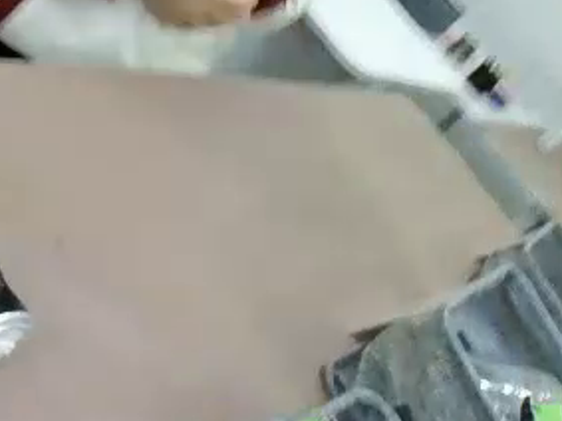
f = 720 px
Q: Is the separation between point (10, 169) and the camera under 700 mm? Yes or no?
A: yes
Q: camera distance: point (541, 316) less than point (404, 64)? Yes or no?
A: yes
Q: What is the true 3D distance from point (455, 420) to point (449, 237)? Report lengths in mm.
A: I'd say 481 mm.
